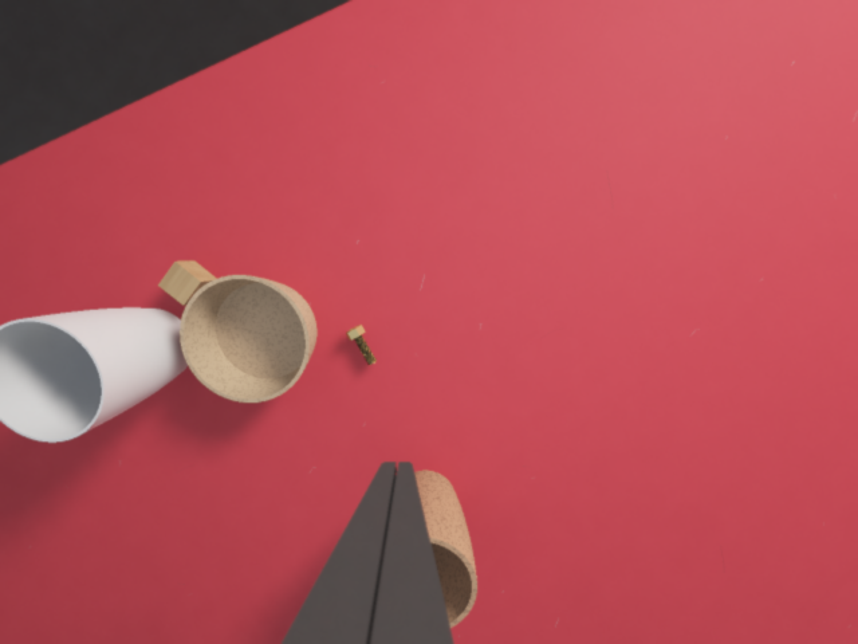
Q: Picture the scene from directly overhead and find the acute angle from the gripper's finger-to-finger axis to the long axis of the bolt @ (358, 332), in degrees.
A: approx. 62 deg
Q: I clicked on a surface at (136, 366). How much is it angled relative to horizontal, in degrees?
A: approx. 88 deg
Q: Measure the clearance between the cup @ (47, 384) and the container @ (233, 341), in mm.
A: approx. 9 mm
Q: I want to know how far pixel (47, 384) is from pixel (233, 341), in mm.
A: approx. 85 mm
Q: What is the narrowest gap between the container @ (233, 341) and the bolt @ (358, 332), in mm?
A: approx. 17 mm
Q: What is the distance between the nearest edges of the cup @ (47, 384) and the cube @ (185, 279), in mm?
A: approx. 15 mm
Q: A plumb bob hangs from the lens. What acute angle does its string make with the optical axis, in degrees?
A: approx. 10 deg
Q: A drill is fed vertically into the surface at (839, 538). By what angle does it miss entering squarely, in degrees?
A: approx. 0 deg
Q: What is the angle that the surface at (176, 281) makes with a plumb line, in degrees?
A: approx. 90 deg
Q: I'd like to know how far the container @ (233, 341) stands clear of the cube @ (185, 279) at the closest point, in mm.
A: approx. 8 mm
